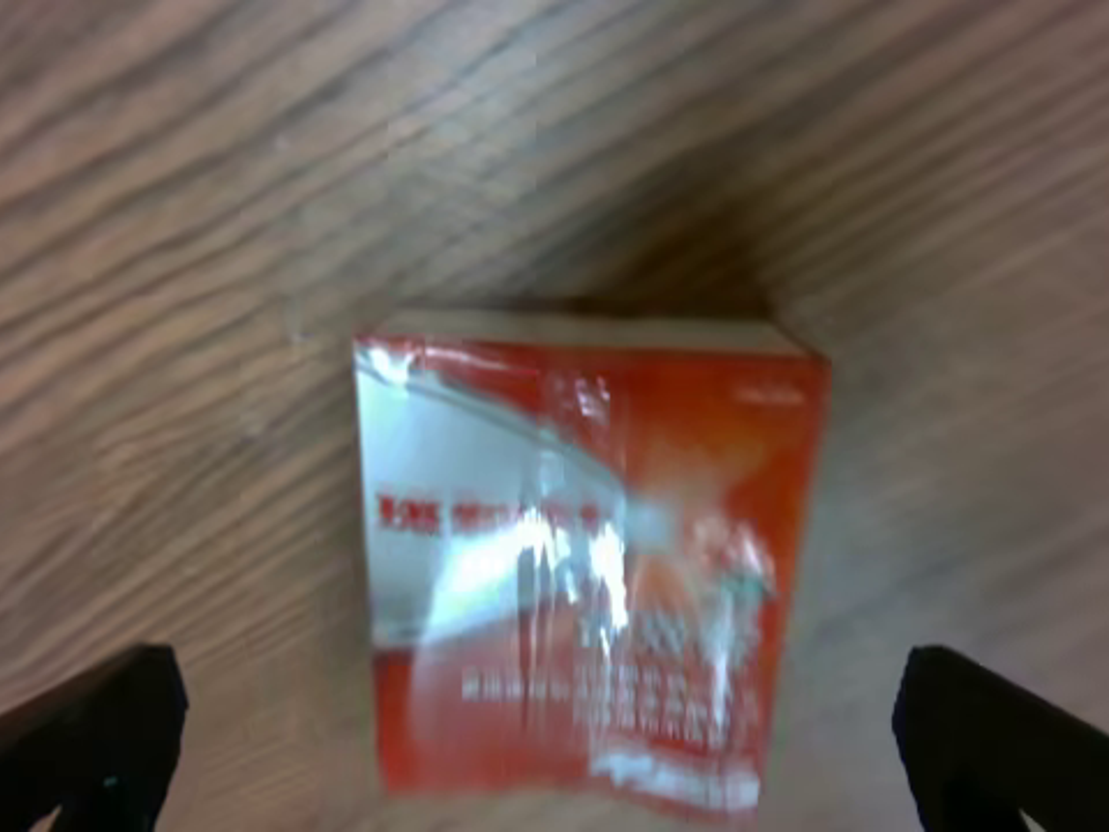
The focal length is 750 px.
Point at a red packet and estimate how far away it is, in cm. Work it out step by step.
Position in the image: (590, 447)
Opposite edges: (368, 556), (793, 574)
Size in the image = √((793 - 368)² + (574 - 556)²) = 425 px
Real size ≈ 6.8 cm
Depth = focal length × real size / size in the image = 750 × 6.8 / 425 = 12.0 cm
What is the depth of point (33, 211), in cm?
13.8
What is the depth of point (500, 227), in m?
0.13
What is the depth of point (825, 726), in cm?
16.4
